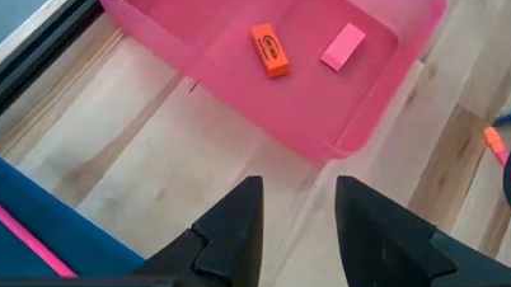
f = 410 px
Compute the x-y correction (tool frame, no approach) needed to point the gripper at the pink stick. Answer in cm.
left by 18.1, then down by 12.4
gap between jaw tips and the orange eraser at column 268, row 48 (cm)? Digits only.
27.8
Lateral offset, tool tip to the pink eraser at column 342, row 45 (cm)?
right by 5.9
In the direction the fingers point, how far is the pink stick ahead of the jaws (cm)? Digits only.
15.0
What distance along the pointing axis separates the jaws from the pink eraser at column 342, row 45 (cm)? Digits only.
29.7
